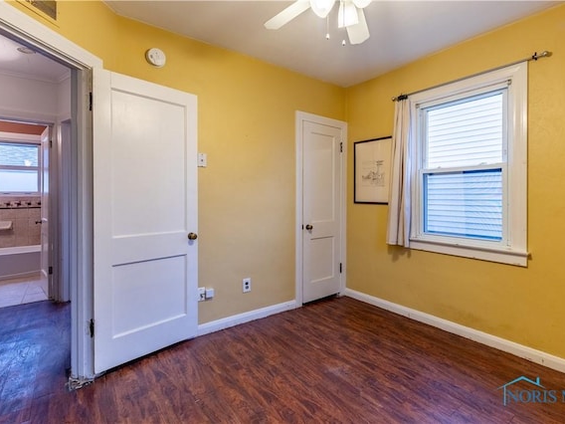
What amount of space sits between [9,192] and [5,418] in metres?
4.32

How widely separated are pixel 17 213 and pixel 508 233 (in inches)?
252

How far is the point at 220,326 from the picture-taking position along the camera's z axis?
8.82 feet

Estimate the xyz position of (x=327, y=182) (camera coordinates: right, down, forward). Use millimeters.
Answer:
(549, -354, 3446)

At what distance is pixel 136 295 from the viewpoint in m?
2.15

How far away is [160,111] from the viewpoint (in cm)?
222

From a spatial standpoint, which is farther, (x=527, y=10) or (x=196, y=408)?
(x=527, y=10)

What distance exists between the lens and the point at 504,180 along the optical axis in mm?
2264

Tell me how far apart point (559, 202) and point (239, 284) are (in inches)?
104

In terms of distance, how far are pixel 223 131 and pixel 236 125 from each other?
16cm

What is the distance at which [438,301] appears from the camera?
8.90 ft

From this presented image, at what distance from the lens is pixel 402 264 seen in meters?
3.00

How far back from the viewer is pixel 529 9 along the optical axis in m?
2.02

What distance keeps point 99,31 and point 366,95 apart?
2596 millimetres

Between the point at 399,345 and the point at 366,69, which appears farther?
the point at 366,69

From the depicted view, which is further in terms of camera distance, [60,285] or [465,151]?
[60,285]

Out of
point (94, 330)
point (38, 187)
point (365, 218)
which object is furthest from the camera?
point (38, 187)

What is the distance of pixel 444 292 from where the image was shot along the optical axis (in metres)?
2.66

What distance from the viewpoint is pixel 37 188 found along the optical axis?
480 centimetres

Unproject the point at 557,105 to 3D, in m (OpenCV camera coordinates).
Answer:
(1.96, -0.76, 1.99)

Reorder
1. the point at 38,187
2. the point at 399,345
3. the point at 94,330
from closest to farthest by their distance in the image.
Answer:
the point at 94,330 → the point at 399,345 → the point at 38,187

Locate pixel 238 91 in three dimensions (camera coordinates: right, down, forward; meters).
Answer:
(-0.42, -1.15, 2.76)

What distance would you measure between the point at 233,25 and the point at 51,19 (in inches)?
46.4
